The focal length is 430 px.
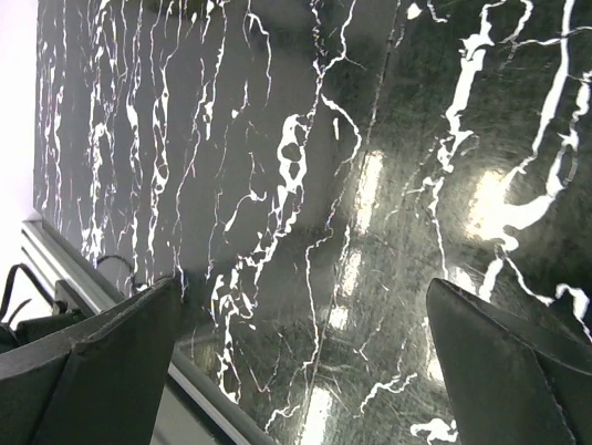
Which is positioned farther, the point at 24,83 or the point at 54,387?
the point at 24,83

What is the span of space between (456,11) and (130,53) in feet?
1.039

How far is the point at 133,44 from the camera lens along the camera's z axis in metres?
0.393

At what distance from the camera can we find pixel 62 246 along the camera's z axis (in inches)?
22.50

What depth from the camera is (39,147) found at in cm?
62.1

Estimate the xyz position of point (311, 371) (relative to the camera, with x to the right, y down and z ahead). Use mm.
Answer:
(9, 86, 248)

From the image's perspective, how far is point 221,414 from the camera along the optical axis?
0.325 metres

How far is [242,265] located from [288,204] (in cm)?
6.0

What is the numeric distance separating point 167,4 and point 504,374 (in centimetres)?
35.9

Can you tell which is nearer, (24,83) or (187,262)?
(187,262)

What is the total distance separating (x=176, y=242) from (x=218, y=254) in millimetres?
60

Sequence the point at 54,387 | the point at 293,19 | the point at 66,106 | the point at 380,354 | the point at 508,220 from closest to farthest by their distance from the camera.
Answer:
the point at 54,387 < the point at 508,220 < the point at 380,354 < the point at 293,19 < the point at 66,106

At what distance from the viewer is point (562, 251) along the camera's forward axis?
153 millimetres

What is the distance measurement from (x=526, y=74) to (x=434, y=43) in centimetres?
4.3

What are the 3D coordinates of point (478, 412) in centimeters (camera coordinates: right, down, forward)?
(4.6, 4.7, 10.5)

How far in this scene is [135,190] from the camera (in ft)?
1.323

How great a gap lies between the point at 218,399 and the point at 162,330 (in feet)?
0.724

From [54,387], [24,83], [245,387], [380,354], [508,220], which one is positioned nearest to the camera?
[54,387]

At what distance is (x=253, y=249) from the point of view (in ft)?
0.923

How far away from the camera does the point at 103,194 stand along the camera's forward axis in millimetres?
459

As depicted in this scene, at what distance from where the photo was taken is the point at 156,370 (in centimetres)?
12.6

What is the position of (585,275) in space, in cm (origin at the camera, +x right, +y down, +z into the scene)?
(10.2, 1.9, 14.8)

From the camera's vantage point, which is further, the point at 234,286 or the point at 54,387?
the point at 234,286
